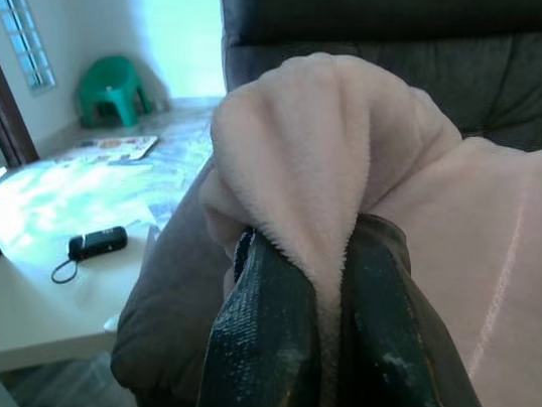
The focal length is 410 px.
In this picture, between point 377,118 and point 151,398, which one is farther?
point 151,398

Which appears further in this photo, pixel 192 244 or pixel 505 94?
pixel 505 94

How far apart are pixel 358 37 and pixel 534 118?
1.387ft

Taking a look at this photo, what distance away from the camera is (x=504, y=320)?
95 millimetres

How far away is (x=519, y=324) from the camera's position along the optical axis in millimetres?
93

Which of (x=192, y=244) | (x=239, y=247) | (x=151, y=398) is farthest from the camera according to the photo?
(x=192, y=244)

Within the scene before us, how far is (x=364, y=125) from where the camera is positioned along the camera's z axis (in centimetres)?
8.8

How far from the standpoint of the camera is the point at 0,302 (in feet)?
2.732

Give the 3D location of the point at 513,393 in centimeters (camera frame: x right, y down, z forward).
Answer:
(5.3, 4.1, 8.6)

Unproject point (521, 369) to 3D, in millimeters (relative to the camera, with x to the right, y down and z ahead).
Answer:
(56, 37, 88)

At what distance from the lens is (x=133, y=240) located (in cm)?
97.5

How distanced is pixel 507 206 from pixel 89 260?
94.7 cm

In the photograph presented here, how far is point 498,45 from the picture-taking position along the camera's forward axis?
0.850 metres

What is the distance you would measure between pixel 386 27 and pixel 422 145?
2.738ft

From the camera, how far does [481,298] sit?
0.322 feet

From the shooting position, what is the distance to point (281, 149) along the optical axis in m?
0.081

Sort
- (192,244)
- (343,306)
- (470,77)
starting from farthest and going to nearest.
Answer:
(470,77) → (192,244) → (343,306)

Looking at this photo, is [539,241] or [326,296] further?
[539,241]

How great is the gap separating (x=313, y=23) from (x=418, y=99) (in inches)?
32.01

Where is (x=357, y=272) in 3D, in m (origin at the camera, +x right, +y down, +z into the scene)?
(0.013, 0.011, 0.063)

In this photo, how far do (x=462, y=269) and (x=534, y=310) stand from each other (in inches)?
0.71

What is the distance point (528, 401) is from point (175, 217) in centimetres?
55.8

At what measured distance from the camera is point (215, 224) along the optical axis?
107 mm
